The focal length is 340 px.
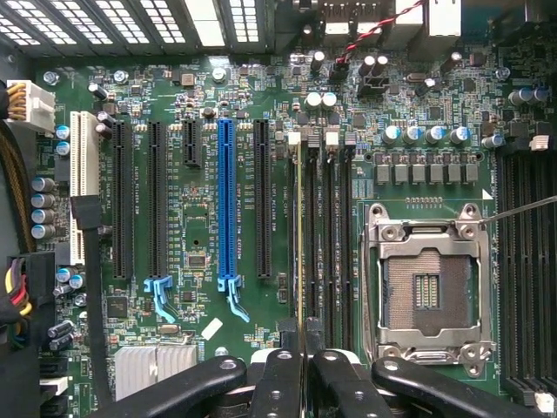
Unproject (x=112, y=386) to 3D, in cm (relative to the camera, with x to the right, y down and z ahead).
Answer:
(-9.7, 10.2, 20.0)

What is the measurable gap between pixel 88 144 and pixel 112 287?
83 millimetres

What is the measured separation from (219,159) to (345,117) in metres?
0.079

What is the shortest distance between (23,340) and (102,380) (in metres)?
0.048

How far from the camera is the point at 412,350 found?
0.646ft

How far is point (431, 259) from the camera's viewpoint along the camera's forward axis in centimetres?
19.9

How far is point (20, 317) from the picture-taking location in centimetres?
15.2

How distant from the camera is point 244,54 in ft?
0.671

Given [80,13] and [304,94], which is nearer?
[80,13]

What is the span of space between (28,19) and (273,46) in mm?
124

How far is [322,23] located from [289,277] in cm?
14.7

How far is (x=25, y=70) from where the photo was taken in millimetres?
202

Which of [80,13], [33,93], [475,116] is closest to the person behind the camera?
[80,13]

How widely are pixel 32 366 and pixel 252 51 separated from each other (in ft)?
0.685

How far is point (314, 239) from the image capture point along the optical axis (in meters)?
0.200

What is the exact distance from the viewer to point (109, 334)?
0.659 ft

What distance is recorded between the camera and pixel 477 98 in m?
0.205

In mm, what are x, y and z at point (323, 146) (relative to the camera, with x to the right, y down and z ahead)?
(27, -39, 200)

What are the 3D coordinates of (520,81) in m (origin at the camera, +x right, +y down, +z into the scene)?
(0.147, -0.080, 0.205)

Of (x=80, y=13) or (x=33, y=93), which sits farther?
(x=33, y=93)

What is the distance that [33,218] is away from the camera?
0.633 feet

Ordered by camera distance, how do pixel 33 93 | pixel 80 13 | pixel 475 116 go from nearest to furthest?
pixel 80 13 < pixel 33 93 < pixel 475 116
